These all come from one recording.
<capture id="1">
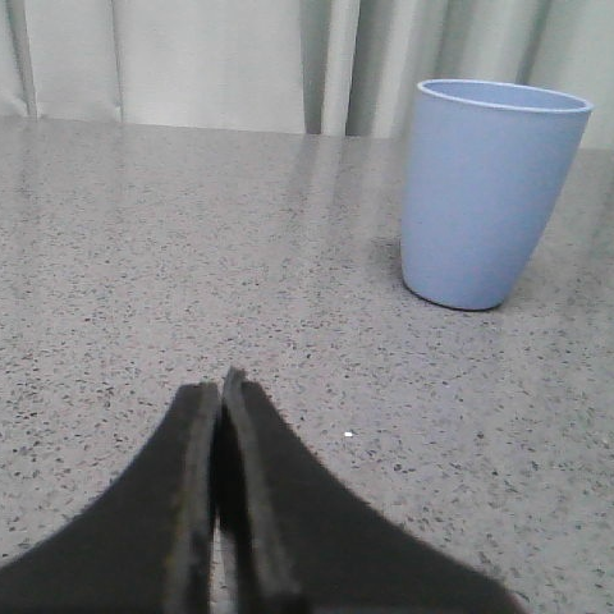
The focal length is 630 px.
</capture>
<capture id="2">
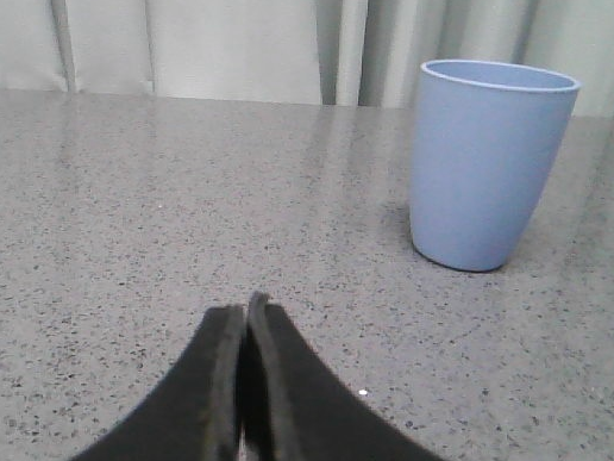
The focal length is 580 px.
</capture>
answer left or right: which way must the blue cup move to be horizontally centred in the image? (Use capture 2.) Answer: left
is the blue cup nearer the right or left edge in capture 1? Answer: right
